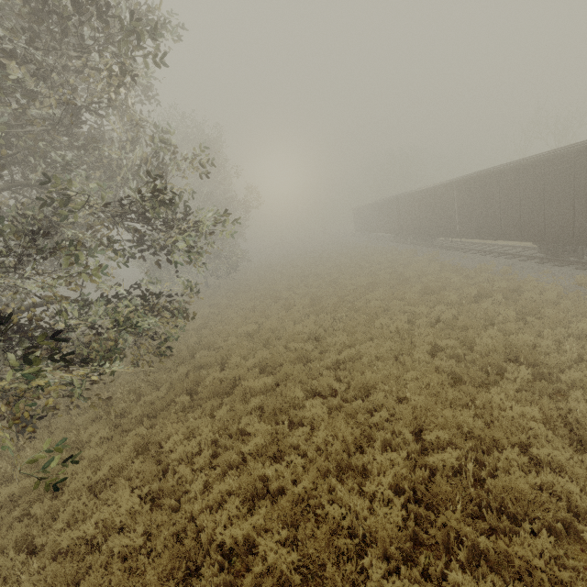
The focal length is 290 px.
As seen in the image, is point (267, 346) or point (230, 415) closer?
point (230, 415)

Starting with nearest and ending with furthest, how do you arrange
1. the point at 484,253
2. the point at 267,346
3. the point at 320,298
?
the point at 267,346 < the point at 320,298 < the point at 484,253

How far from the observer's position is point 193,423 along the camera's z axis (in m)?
7.74

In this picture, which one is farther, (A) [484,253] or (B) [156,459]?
(A) [484,253]

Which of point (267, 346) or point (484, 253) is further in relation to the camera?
point (484, 253)

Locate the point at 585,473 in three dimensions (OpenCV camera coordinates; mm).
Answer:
(4164, 2569, 4184)

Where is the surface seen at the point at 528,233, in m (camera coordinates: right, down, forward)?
(11.12, -2.84, 13.87)

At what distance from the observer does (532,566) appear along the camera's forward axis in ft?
11.6

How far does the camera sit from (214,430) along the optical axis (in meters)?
7.47

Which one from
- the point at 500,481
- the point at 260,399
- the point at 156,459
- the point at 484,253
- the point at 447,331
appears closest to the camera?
the point at 500,481

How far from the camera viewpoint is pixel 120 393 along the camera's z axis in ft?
33.1

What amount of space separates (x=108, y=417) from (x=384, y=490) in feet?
26.3

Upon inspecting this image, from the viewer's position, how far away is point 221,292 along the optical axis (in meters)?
26.4

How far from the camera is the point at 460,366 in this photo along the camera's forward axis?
27.2 ft

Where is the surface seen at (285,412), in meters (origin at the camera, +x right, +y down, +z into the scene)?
(-0.21, 3.15, 7.79)

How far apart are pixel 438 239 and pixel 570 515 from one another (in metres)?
26.3

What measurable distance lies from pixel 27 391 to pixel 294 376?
6.58m

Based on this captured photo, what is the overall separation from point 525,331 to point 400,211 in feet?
70.8

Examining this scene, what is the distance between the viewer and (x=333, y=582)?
381 cm

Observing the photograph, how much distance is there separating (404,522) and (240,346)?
8.68 meters

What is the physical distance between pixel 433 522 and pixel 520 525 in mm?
1335

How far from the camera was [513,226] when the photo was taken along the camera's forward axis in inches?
579

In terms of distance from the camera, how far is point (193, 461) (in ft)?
22.2
